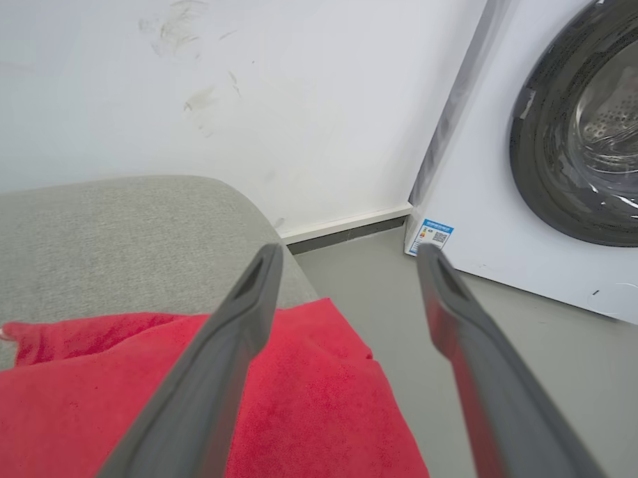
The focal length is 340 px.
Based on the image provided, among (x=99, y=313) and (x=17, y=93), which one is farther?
(x=17, y=93)

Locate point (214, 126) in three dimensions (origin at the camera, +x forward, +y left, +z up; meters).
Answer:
(0.513, 0.154, 0.167)

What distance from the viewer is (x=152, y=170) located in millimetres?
511

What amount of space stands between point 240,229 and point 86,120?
266 millimetres

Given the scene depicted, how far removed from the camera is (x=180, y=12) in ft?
1.340

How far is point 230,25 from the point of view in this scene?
17.28 inches

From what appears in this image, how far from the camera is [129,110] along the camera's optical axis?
1.478 feet

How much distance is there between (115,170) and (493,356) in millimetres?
542

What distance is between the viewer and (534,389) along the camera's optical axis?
58mm

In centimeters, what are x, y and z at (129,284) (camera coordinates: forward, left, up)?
(26.1, 14.0, -3.4)

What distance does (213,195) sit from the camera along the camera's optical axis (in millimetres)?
387

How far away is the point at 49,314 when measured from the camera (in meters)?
0.230

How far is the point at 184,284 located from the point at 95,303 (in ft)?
0.191

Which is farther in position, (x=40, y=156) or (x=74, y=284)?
(x=40, y=156)

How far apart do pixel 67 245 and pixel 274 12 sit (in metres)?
0.378

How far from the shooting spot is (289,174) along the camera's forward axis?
0.627m

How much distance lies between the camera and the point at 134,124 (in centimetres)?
46.3

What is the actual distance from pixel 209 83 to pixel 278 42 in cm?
11.2

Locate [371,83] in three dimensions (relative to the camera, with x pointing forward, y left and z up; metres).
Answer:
(0.581, -0.092, 0.272)

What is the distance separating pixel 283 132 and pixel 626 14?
499 millimetres

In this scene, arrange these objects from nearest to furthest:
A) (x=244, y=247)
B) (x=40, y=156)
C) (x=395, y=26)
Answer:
(x=244, y=247) → (x=40, y=156) → (x=395, y=26)

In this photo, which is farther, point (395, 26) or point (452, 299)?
point (395, 26)

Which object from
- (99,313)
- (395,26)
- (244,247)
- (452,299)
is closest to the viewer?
(452,299)
